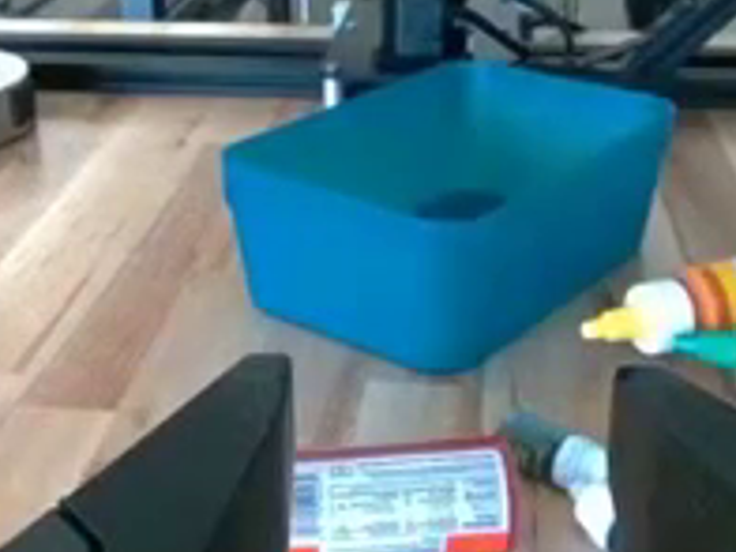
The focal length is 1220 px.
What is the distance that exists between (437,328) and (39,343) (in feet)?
0.54

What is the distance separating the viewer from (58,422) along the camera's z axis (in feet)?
1.46

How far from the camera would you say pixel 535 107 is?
24.66 inches

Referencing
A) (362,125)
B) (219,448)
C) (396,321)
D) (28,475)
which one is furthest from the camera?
(362,125)

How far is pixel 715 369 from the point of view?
0.47m

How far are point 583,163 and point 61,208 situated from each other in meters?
0.28

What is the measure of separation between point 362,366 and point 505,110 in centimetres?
21.4

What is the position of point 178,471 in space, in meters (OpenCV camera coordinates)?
(-0.013, 0.013, 0.081)

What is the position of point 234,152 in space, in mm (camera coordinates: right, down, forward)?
(-57, -53, 517)

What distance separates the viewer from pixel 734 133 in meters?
0.72

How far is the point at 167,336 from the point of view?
50.4 cm

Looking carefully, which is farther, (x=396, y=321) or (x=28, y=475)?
(x=396, y=321)

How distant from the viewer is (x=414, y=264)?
0.46 m

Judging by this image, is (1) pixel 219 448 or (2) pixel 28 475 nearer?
(1) pixel 219 448

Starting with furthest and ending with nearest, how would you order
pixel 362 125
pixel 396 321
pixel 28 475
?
pixel 362 125, pixel 396 321, pixel 28 475

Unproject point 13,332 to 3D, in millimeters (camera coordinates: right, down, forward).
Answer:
(-149, 23, 510)

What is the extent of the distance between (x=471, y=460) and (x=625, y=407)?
0.28m

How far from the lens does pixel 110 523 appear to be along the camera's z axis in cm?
7.3

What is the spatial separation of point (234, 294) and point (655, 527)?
447 millimetres

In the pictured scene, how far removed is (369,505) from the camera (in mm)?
371

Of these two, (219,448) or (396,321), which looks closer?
(219,448)

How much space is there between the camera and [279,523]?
91mm

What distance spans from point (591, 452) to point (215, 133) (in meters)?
0.41
